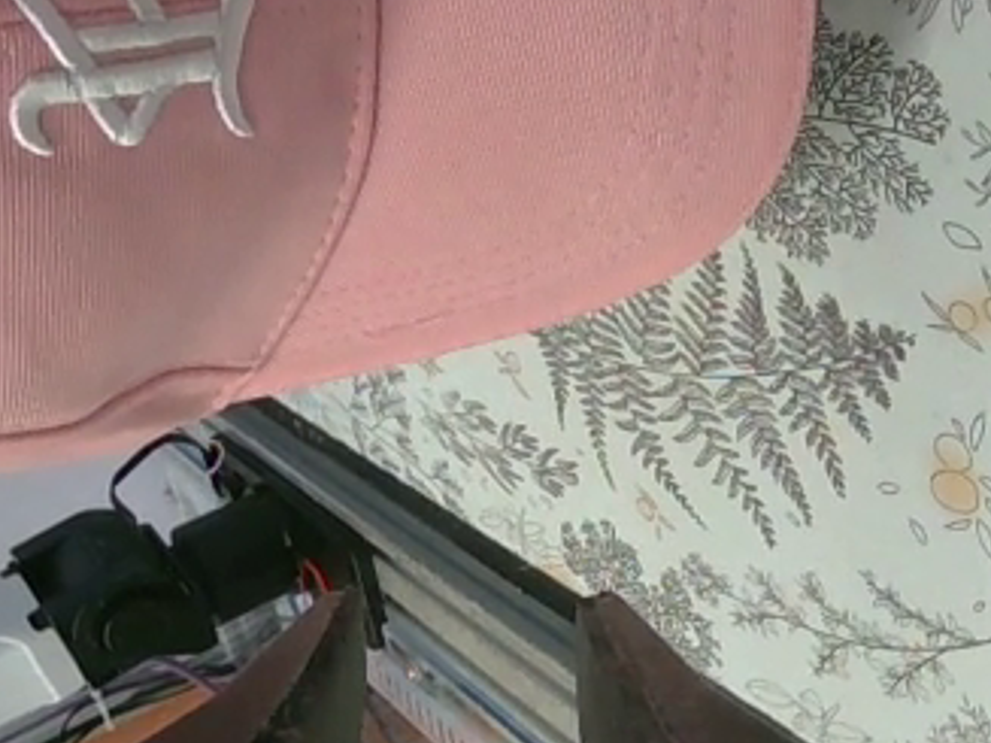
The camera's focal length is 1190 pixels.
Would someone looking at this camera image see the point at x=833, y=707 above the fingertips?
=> no
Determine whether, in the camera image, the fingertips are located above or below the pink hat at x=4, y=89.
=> below
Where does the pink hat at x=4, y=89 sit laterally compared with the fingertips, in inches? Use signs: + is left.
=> +2.7
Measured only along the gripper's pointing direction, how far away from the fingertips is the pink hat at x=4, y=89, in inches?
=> 2.7
